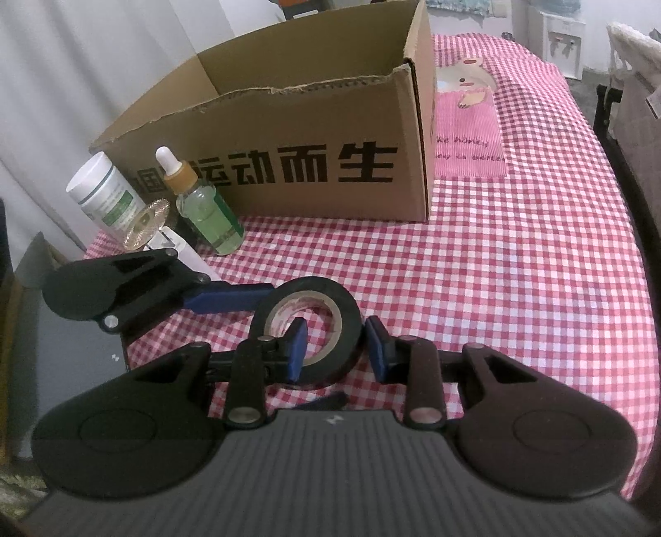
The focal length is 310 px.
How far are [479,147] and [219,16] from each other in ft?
4.829

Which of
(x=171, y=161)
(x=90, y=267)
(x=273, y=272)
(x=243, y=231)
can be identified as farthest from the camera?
(x=243, y=231)

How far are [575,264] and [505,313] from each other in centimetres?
6.3

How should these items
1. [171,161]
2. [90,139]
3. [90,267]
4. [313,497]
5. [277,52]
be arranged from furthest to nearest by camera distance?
[90,139] → [277,52] → [171,161] → [90,267] → [313,497]

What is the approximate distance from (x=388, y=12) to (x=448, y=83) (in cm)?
11.4

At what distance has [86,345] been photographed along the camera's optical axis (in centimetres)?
9.5

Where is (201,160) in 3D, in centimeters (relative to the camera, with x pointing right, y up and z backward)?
(-9.7, 6.8, -20.2)

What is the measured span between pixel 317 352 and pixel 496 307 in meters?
0.102

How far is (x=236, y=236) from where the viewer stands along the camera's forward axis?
0.231 meters

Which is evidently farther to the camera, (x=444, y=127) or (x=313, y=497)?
(x=444, y=127)

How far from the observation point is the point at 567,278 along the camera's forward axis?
15.0 cm

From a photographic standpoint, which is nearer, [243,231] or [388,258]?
[388,258]

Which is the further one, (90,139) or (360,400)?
(90,139)

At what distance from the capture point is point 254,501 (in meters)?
0.034

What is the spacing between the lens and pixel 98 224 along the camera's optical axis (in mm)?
226

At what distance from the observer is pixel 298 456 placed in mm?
45

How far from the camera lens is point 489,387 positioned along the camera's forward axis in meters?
0.062

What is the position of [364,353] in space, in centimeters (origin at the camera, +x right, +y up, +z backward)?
(1.5, -5.0, -15.1)

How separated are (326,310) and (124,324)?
0.351ft

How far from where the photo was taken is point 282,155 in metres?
0.180

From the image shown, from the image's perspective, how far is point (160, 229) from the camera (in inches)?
8.12

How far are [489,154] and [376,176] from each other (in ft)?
0.394

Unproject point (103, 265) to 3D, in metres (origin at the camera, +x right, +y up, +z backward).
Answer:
(-0.125, -0.006, -0.132)
